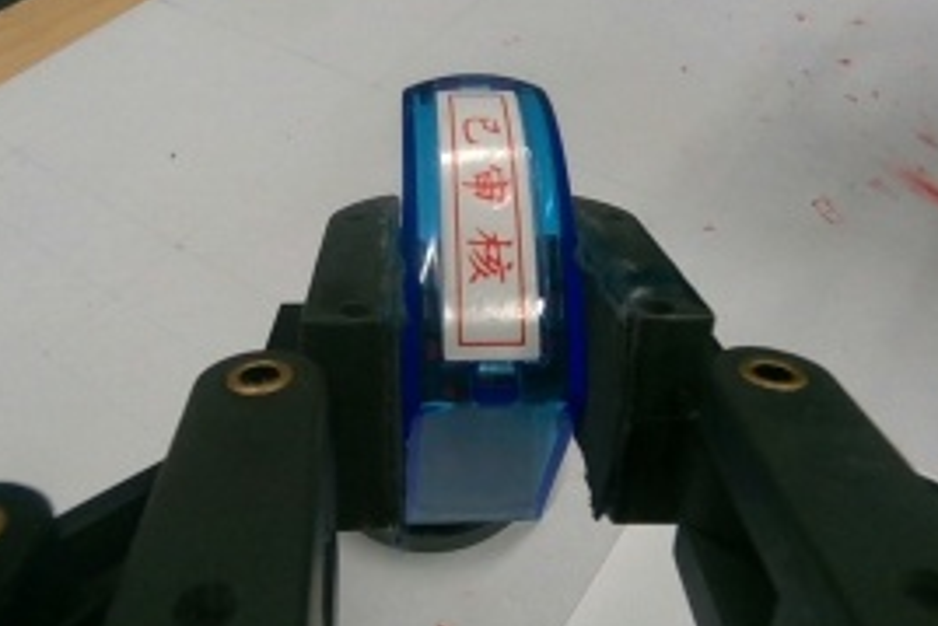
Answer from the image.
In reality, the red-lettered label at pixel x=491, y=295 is 1.2cm wide.
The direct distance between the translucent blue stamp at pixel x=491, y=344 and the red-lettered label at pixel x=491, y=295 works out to 0.6cm.
